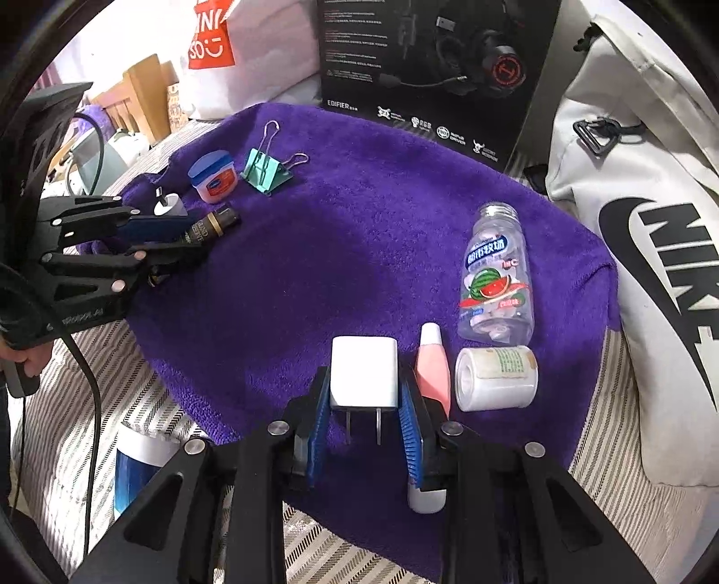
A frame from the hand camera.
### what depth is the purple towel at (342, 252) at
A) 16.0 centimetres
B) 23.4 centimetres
A)

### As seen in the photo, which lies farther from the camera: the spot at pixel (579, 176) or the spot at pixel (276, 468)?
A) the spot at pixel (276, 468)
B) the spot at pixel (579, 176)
B)

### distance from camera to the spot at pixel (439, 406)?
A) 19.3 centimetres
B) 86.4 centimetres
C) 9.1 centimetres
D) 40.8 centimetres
C)

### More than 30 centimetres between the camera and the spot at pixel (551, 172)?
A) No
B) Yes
A)

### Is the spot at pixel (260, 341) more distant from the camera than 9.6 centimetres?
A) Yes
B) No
A)

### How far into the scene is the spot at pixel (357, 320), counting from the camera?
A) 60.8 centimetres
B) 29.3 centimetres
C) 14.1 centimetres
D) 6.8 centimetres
C)

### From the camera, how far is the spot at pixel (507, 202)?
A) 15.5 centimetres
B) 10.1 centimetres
A)

